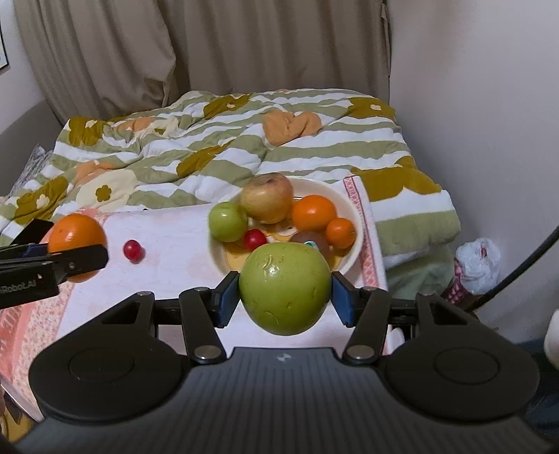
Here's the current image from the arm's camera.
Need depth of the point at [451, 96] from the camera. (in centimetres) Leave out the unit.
65.6

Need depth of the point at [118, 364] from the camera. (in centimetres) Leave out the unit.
4.5

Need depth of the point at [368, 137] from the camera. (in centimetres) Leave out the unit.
81.7

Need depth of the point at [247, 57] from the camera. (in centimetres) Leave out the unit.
121.3

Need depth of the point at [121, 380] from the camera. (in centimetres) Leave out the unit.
4.0

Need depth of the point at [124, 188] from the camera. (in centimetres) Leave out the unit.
78.7

